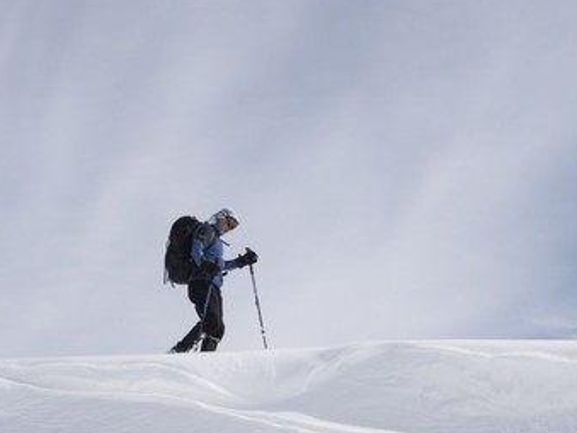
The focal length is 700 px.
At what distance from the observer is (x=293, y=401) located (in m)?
4.85

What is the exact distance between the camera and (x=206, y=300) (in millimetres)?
8954

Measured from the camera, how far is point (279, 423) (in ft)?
12.6

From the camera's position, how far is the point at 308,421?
4219mm

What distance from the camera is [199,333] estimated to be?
8938 millimetres

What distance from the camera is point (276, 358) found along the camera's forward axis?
570cm

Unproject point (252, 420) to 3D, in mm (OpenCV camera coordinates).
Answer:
(-199, 1116, 3800)

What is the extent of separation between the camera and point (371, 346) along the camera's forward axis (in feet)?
17.2

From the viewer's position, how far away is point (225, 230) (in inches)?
365

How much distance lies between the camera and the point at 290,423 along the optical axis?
13.0 feet
